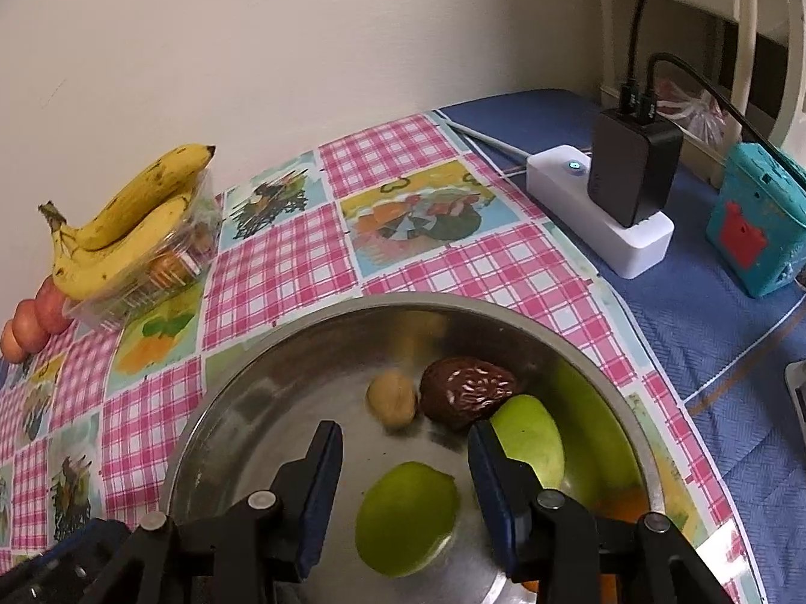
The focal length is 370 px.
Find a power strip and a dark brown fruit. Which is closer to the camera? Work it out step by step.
Power strip: at (586, 216), depth ≈ 21.0 cm
Dark brown fruit: at (467, 392), depth ≈ 16.2 cm
Depths: 16.2 < 21.0
Answer: dark brown fruit
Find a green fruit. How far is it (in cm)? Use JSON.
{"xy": [407, 519], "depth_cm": 12.8}
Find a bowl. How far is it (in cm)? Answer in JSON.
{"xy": [236, 404], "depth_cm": 18.7}
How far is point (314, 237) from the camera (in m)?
0.283
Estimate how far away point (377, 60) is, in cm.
32.0
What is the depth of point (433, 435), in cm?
17.9
